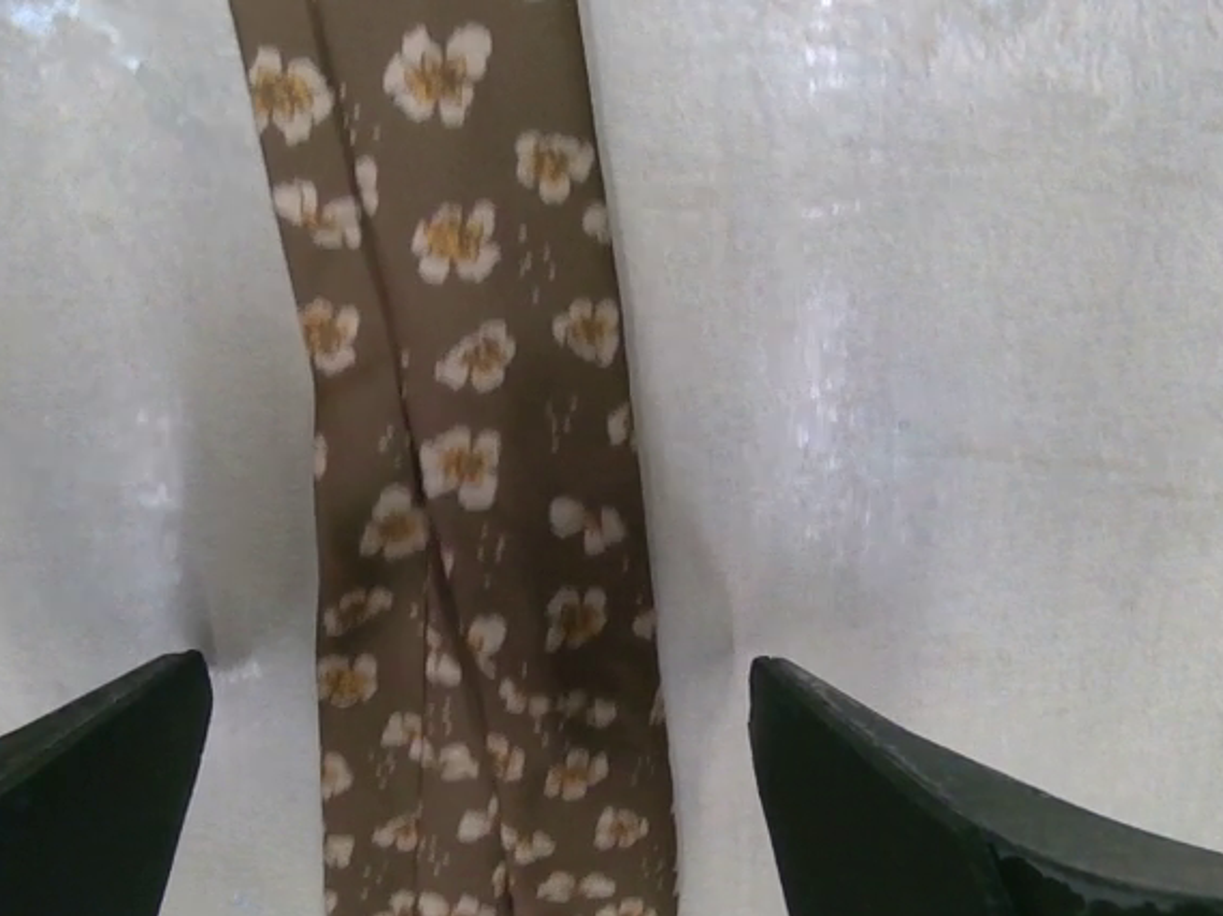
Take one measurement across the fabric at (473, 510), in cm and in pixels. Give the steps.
Physical span ≈ 4.9 cm
Endpoints: (319, 526), (638, 494)
Span in pixels = √((638 - 319)² + (526 - 494)²) = 321 px
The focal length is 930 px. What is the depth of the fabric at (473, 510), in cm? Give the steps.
Depth = focal length · physical span / span in pixels = 930 · 4.9 / 321 = 14.2 cm
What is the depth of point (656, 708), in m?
0.160
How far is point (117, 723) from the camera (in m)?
0.113
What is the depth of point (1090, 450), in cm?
15.0
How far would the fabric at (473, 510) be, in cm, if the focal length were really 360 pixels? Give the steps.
Depth = focal length · physical span / span in pixels = 360 · 4.9 / 321 = 5.5 cm
